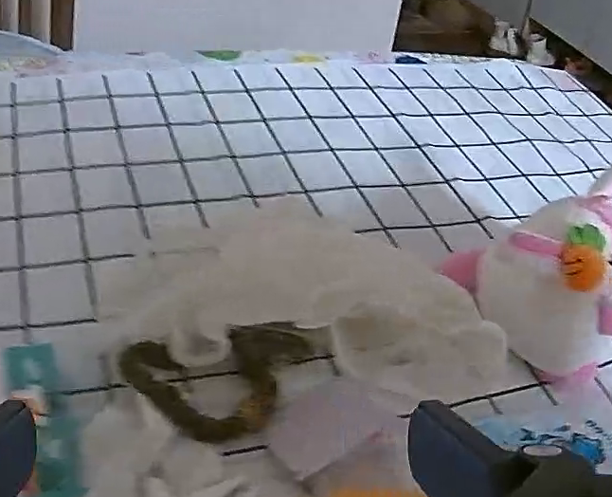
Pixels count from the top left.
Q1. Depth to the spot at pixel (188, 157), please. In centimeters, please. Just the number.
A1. 49.2

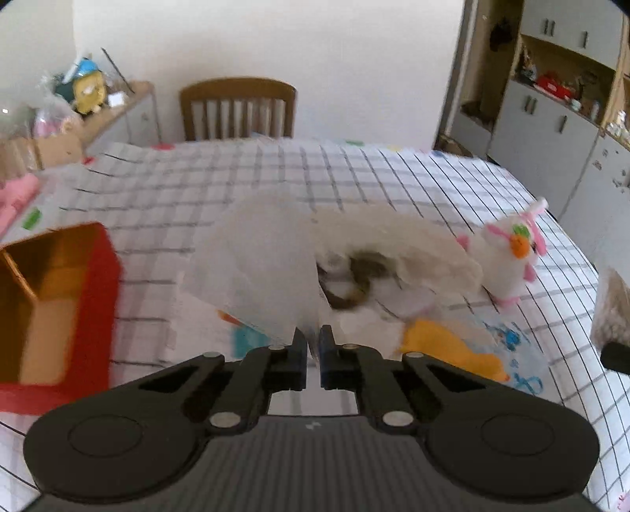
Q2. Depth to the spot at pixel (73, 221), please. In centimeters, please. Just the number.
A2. 33.0

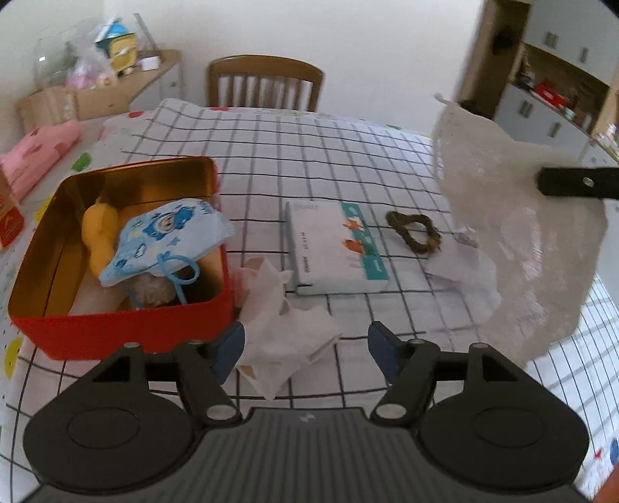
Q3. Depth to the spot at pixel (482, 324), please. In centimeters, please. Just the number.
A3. 26.0

